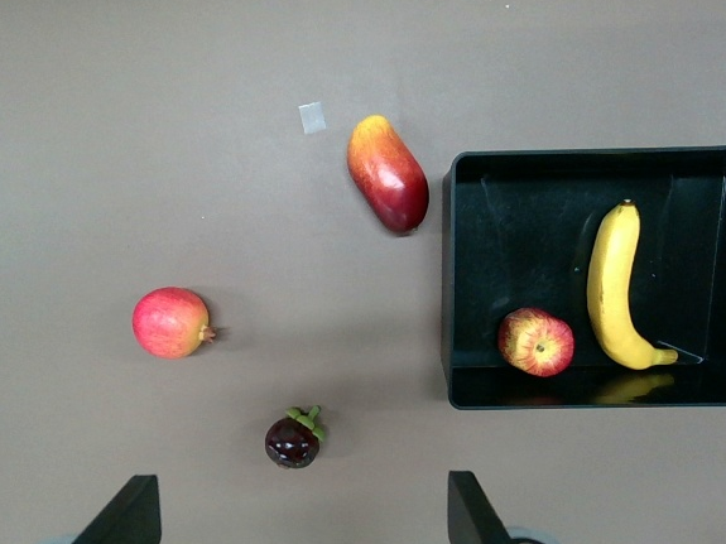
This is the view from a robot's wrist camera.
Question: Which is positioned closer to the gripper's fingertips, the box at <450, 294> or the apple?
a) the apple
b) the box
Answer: b)

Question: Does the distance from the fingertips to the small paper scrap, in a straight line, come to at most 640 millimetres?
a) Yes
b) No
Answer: a)

